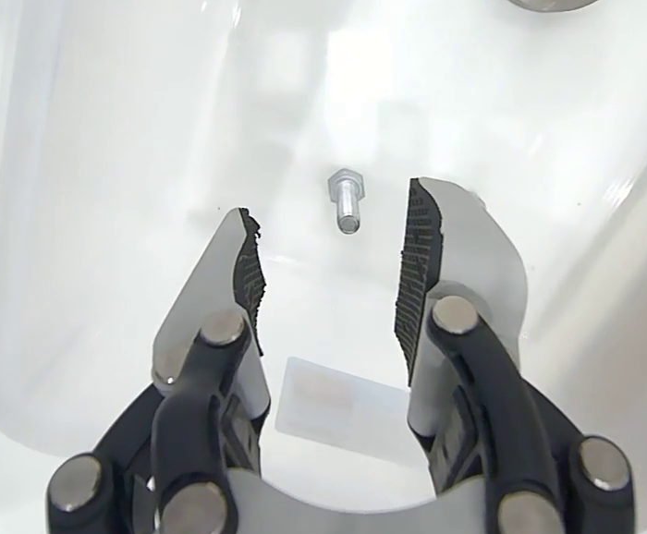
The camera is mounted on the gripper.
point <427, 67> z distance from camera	15 centimeters.
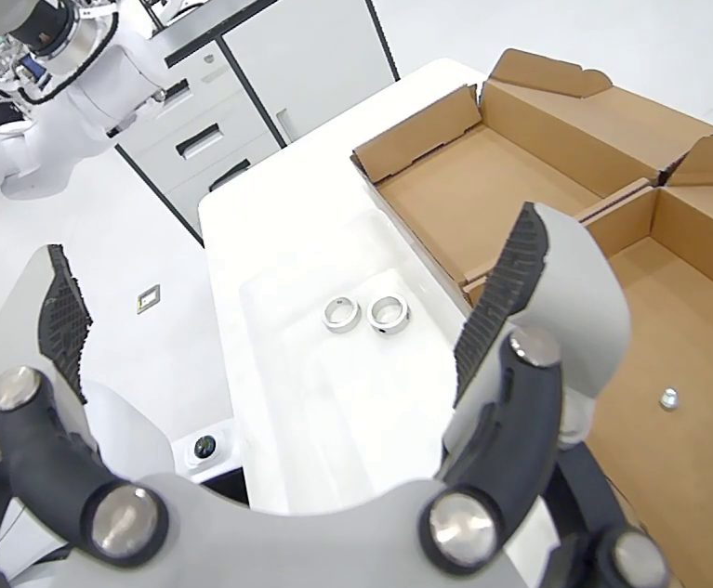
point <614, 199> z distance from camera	46 centimeters.
